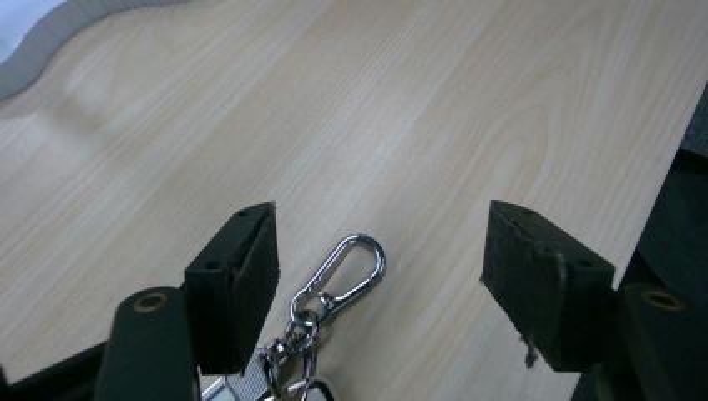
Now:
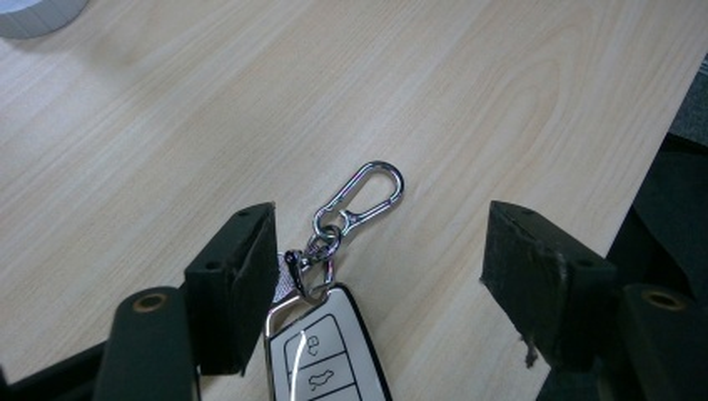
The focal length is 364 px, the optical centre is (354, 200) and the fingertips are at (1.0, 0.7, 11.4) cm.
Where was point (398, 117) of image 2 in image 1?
[378, 180]
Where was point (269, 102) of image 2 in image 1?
[242, 168]
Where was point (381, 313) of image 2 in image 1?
out of view
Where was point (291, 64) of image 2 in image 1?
[264, 122]
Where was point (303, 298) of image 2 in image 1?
[278, 398]
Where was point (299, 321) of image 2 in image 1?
out of view
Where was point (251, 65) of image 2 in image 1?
[222, 126]
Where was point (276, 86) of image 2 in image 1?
[249, 148]
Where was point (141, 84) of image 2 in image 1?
[107, 151]
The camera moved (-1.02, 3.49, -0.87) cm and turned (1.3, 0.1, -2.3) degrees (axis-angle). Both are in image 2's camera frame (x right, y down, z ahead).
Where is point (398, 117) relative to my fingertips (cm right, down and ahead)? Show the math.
In image 1: (378, 180)
Lens distortion: small
Without the rotation = (378, 180) rotated by (-1.3, -0.1, 2.3) degrees = (378, 189)
Shift in y = 189 − 117 = 72 px
Pixels from centre = 189 − 200 = -11 px
Depth = (focal length × move down − pixels from centre × move ahead) / shift = (364 × 3.49 − (-11) × (-0.87)) / 72 = (1270.36 − 9.57) / 72 = 1260.79 / 72 = 17.5 cm
Right of the camera = (x − centre x) × depth / focal length = (398 − 354) × 17.5 / 364 = 2.1 cm
Down from the camera = (y − centre y) × depth / focal length = (117 − 200) × 17.5 / 364 = -4.0 cm
Offset = (right, down, depth) − fingertips = (2.1, -4.0, 17.5) − (1.0, 0.7, 11.4) = (1.1, -4.7, 6.1) cm
Between the fingers? no
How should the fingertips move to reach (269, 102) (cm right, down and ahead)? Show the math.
In image 1: (242, 168)
Lens distortion: small
Without the rotation = (242, 168) rotated by (-1.3, -0.1, 2.3) degrees = (243, 172)
Shift in y = 172 − 102 = 70 px
Pixels from centre = 172 − 200 = -28 px
Depth = (focal length × move down − pixels from centre × move ahead) / shift = (364 × 3.49 − (-28) × (-0.87)) / 70 = (1270.36 − 24.36) / 70 = 1246 / 70 = 17.8 cm
Right of the camera = (x − centre x) × depth / focal length = (269 − 354) × 17.8 / 364 = -4.2 cm
Down from the camera = (y − centre y) × depth / focal length = (102 − 200) × 17.8 / 364 = -4.8 cm
Offset = (right, down, depth) − fingertips = (-4.2, -4.8, 17.8) − (1.0, 0.7, 11.4) = (-5.2, -5.5, 6.4) cm
Between the fingers? no
